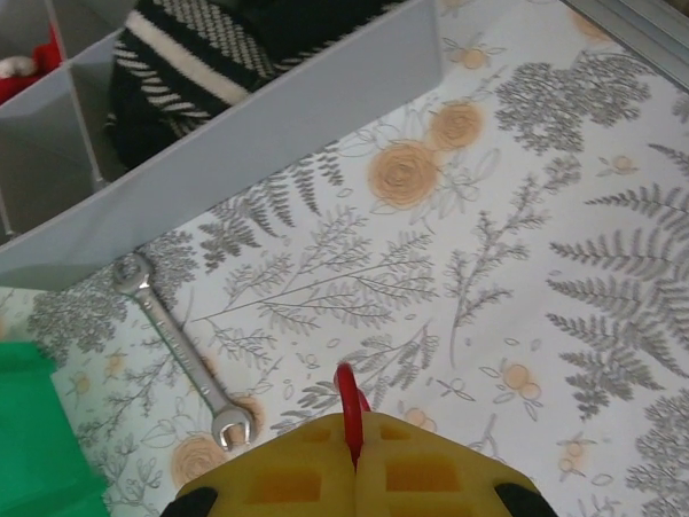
Pixel 648,108 and pixel 539,338: distance? I need it in mm. Just the number.

136

does the camera sit more than 100 mm from pixel 593,414
True or false?

True

depth of pixel 132,196
I need it in mm. Just the number.

237

distance from camera to pixel 342,288? I need it in mm. Just the number.

265

Please report the distance between the lens and pixel 539,338. I need it in mm. Just the number.

231

